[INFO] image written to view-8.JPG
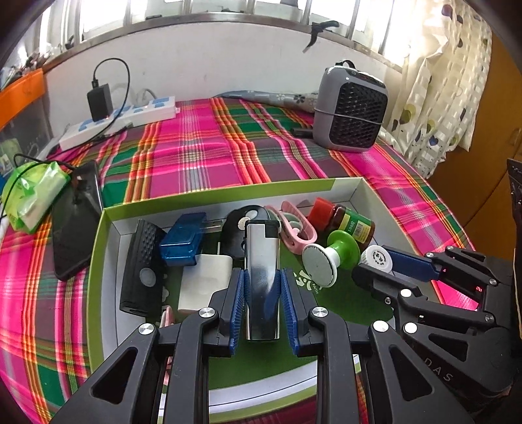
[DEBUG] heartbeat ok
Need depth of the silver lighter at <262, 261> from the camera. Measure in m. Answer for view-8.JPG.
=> Close to 0.118 m.
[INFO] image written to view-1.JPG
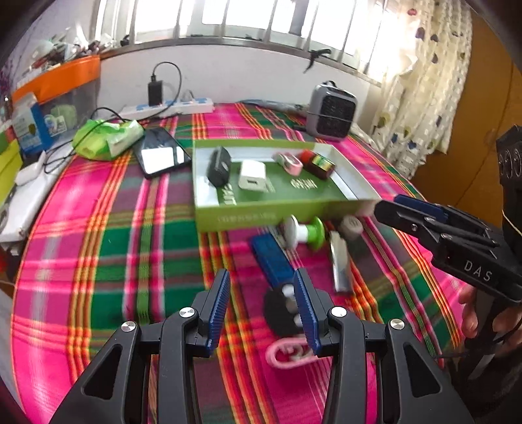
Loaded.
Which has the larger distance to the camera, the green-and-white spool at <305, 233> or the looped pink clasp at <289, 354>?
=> The green-and-white spool is deeper.
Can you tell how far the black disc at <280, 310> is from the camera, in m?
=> 0.143 m from the camera.
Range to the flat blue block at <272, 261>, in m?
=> Roughly 0.171 m.
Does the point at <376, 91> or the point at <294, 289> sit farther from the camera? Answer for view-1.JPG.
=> The point at <376, 91> is more distant.
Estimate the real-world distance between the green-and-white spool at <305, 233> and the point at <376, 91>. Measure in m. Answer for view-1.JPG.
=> Best guess: 0.800 m.
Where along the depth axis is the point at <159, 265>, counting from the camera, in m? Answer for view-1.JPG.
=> Looks like 0.163 m.
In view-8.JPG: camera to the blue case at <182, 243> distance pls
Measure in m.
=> Approximately 0.110 m.
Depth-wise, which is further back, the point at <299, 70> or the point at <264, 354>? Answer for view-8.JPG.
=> The more distant is the point at <299, 70>.
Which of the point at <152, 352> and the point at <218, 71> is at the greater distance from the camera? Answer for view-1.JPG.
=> Probably the point at <218, 71>.
